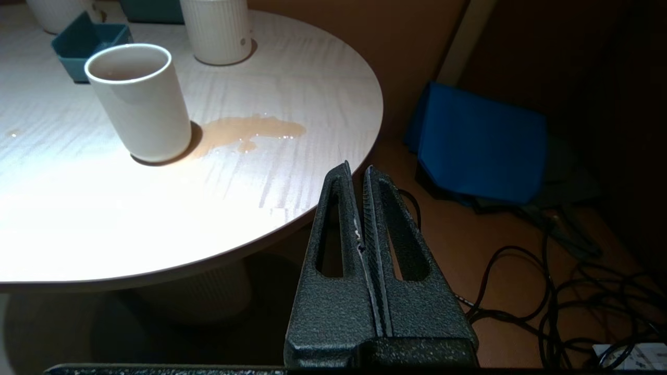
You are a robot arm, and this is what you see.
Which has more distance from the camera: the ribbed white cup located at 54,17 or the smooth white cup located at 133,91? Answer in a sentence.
I think the ribbed white cup.
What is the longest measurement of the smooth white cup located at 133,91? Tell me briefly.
Around 4.5 inches, longest side.
